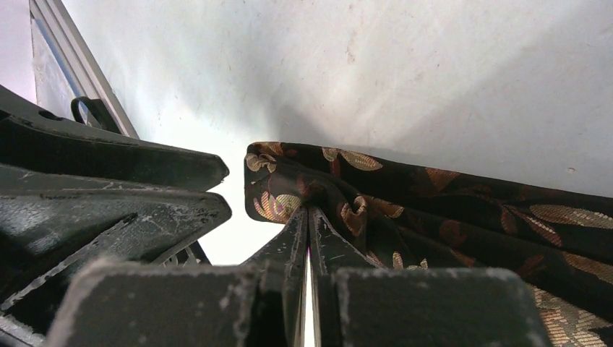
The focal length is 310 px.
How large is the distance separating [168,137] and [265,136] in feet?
0.38

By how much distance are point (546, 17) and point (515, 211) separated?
2.25 inches

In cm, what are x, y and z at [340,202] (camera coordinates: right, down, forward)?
(1.3, 1.1, 12.6)

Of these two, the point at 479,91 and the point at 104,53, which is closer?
the point at 479,91

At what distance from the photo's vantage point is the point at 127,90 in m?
0.28

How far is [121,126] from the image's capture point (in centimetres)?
30.1

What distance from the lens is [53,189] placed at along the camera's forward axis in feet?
0.34

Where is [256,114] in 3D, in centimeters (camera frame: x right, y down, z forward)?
(-2.9, -3.3, 17.5)

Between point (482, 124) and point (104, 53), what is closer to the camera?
point (482, 124)

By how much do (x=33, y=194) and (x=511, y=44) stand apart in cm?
15.7

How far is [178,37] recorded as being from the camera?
0.678 ft

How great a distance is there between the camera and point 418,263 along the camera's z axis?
11.7 centimetres

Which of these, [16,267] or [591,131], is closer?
[591,131]

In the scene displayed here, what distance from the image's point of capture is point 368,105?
0.13 m

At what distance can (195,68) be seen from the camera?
0.663ft

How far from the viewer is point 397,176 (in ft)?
0.39

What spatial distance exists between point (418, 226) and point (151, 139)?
241mm

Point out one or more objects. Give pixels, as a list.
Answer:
- tie [434,210]
